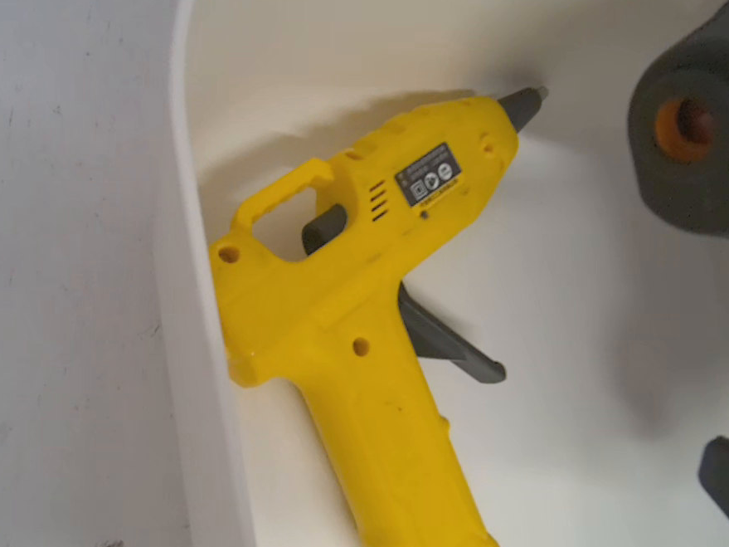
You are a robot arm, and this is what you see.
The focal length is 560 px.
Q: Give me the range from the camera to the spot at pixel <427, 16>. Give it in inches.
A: 6.4
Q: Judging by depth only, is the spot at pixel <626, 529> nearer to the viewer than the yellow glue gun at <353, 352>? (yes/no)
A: No.
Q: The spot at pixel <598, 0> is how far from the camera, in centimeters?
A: 17.6
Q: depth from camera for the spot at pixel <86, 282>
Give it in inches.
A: 5.6
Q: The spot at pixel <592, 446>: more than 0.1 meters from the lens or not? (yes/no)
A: Yes.
